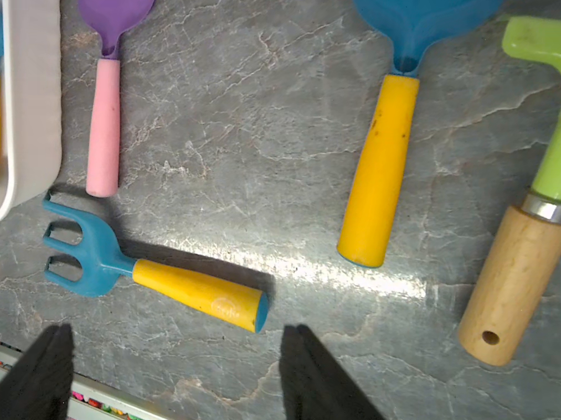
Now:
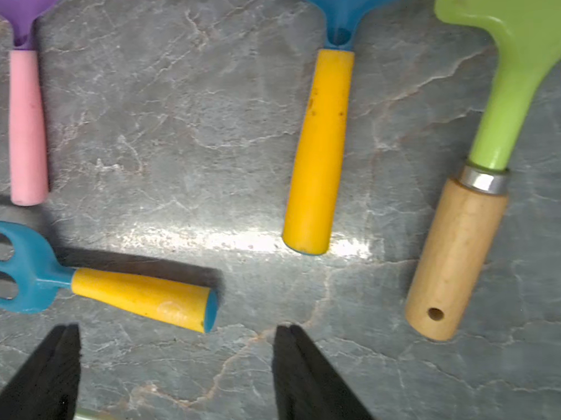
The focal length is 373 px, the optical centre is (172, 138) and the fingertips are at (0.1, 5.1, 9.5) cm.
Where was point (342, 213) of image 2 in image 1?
[398, 232]
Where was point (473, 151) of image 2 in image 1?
[537, 181]
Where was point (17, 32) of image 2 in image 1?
[105, 43]
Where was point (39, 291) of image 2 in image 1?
[102, 276]
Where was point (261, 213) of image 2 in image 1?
[317, 224]
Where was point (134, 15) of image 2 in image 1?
[210, 34]
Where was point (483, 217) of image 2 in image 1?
[544, 245]
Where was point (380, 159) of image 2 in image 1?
[440, 183]
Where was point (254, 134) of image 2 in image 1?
[316, 149]
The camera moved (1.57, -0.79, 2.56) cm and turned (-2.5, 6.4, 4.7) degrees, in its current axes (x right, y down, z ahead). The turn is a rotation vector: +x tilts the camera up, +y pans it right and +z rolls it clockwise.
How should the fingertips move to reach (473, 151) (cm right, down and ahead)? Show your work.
Match in image 1: (537, 181)
Lens distortion: small, but non-square pixels can throw off triangulation
Depth by eye ≈ 16.6 cm
Right of the camera = (x - centre x) × depth / focal length = (473 - 172) × 16.6 / 373 = 13.4 cm
Down from the camera = (y - centre y) × depth / focal length = (151 - 138) × 16.6 / 373 = 0.6 cm
Offset = (right, down, depth) - fingertips = (13.4, 0.6, 16.6) - (0.1, 5.1, 9.5) = (13.3, -4.5, 7.1) cm
Would the fingertips close on that exact spot? no
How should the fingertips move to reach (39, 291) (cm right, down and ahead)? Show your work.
Match in image 1: (102, 276)
Lens distortion: small
Without the rotation = (102, 276) rotated by (2.5, -6.4, -4.7) degrees = (70, 268)
Disparity in x = 70 - 39 = 31 px
Pixels from centre = 70 - 172 = -102 px
Depth = (focal length × move right - pixels from centre × move ahead) / disparity = (373 × 1.57 - (-102) × 2.56) / 31 = (585.61 - (-261.12)) / 31 = 846.73 / 31 = 27.3 cm
Right of the camera ≈ -9.8 cm
Down from the camera ≈ 10.5 cm
Offset = (right, down, depth) - fingertips = (-9.8, 10.5, 27.3) - (0.1, 5.1, 9.5) = (-9.9, 5.4, 17.8) cm
Would the fingertips close on that exact spot? no
